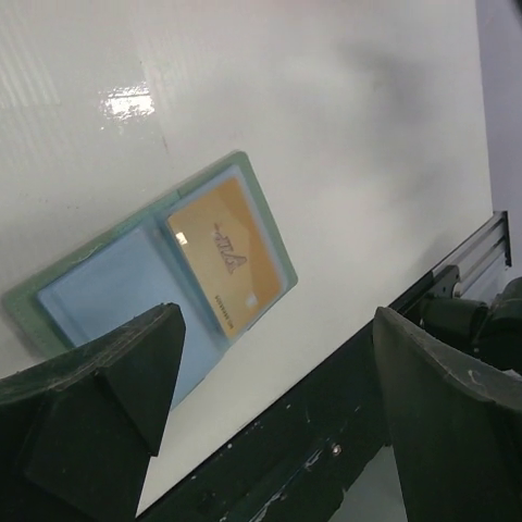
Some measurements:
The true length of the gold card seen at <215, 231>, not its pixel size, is 8.5 cm.
